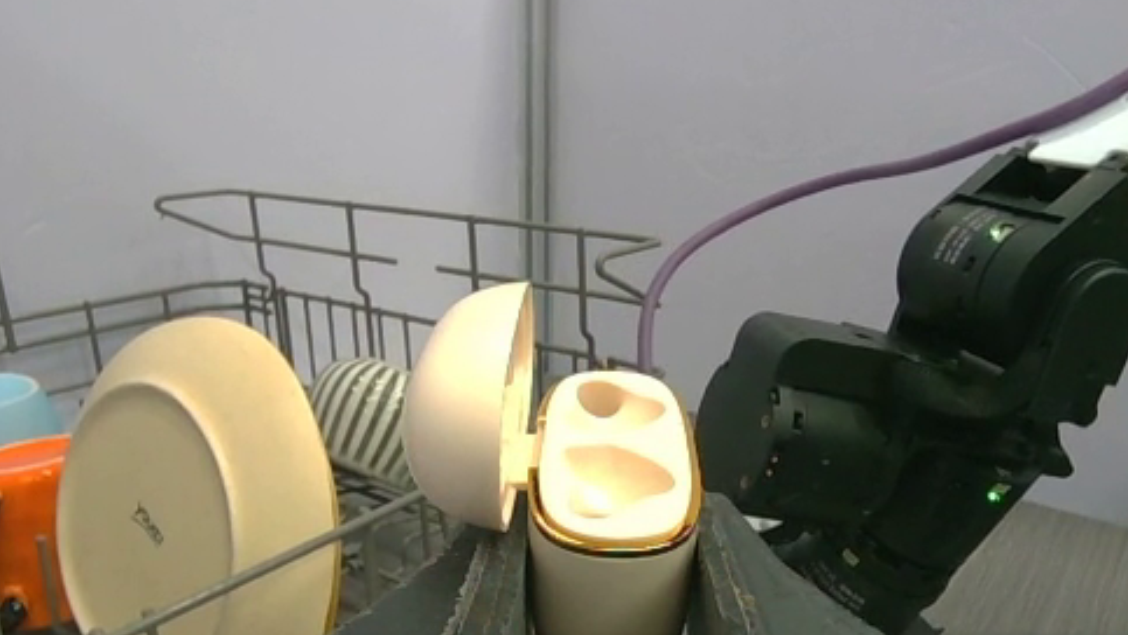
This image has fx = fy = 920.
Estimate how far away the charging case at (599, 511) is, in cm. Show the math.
True size ~ 5.2 cm
Opposite edges: (450, 311), (683, 624)
Size in pixels = sqrt((683 - 450)**2 + (624 - 311)**2) = 390 px
Distance from the camera = focal length * true size / size in pixels = 920 * 5.2 / 390 = 12.3 cm
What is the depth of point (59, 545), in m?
0.436
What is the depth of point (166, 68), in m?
0.701
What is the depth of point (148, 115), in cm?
69.7
